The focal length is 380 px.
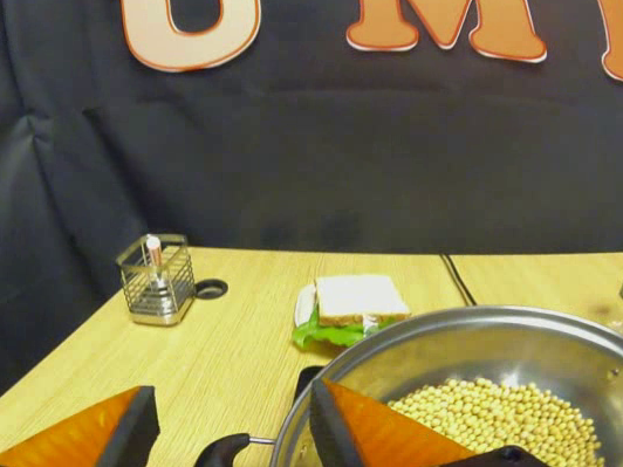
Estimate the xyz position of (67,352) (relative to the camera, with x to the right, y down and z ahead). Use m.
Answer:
(-0.297, 0.179, 0.377)

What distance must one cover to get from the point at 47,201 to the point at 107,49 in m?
0.383

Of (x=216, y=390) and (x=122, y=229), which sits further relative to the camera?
(x=122, y=229)

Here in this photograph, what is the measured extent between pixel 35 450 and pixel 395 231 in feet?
2.314

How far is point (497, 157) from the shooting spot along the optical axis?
2.077 ft

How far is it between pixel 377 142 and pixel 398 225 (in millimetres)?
187

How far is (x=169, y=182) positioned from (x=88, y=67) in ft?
1.116

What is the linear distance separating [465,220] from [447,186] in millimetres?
88

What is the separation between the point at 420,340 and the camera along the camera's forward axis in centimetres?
25.7

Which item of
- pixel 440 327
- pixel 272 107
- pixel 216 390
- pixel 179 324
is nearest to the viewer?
pixel 440 327

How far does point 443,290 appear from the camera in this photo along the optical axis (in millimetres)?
537

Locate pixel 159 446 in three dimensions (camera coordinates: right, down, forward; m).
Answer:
(-0.124, 0.227, 0.273)

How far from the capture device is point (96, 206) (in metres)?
0.704

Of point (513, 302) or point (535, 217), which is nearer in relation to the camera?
point (513, 302)

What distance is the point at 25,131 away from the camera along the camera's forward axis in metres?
0.569

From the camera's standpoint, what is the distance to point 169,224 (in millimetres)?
795

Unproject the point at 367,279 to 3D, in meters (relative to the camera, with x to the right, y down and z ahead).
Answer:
(0.078, 0.070, 0.507)

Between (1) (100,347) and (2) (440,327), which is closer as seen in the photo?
(2) (440,327)

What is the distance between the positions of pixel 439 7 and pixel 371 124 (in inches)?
10.81

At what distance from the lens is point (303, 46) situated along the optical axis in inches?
22.03

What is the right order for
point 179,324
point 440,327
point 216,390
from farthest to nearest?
point 179,324
point 216,390
point 440,327

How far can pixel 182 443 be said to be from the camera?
0.281 metres

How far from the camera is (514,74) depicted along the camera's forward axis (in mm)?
548
